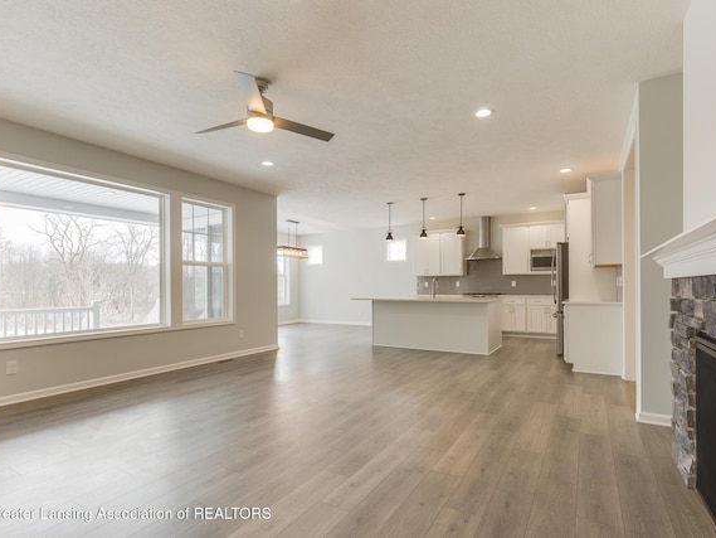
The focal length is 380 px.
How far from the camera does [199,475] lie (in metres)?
2.27

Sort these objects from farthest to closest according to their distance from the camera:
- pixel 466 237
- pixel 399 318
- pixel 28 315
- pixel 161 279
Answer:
pixel 466 237 → pixel 399 318 → pixel 161 279 → pixel 28 315

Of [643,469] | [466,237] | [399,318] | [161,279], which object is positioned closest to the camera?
[643,469]

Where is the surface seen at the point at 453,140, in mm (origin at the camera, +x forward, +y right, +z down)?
(4286, 1065, -1434)

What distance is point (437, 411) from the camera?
3.41 meters

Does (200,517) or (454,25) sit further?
(454,25)

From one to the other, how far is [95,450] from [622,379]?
5337 millimetres

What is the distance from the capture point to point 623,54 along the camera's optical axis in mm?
2738

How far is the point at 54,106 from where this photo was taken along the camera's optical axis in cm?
335

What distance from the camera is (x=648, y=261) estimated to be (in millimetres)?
3111

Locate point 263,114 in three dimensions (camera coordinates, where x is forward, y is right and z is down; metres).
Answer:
(2.82, -0.70, -1.15)

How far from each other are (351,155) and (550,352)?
15.0 feet

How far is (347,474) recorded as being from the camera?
2.28 meters

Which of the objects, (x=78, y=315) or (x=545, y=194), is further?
(x=545, y=194)

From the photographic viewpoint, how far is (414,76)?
9.72 feet

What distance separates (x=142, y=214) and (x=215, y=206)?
1064mm

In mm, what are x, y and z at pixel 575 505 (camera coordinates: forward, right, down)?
(1972, 1108, 1206)

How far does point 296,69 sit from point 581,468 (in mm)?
3306

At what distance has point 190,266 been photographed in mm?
5499

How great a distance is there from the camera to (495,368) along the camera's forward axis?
512 cm

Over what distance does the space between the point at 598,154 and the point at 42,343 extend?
663 cm

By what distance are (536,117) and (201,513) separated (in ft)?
13.4

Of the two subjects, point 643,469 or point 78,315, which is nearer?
point 643,469
